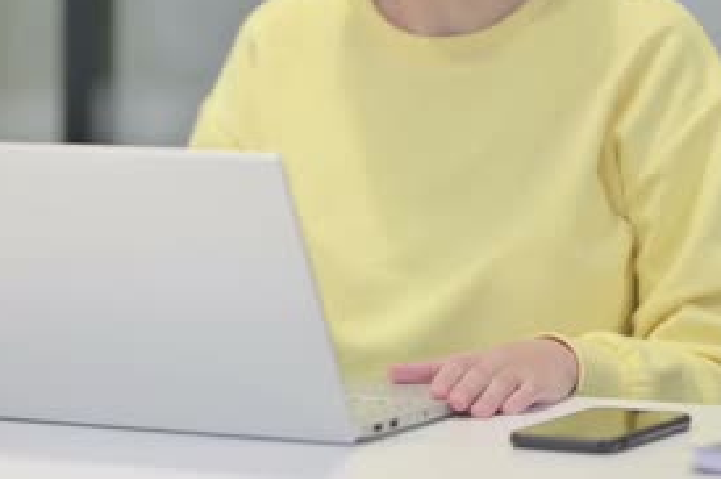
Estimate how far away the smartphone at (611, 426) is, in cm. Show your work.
Opposite edges: (513, 430), (687, 430)
True size parallel to the image plane ≈ 11.3 cm
Size in the image = 687 − 513 = 174 px
Focal length ≈ 4590 px
Depth = focal length × true size ÷ size in the image = 4590 × 11.3 ÷ 174 = 298.1 cm
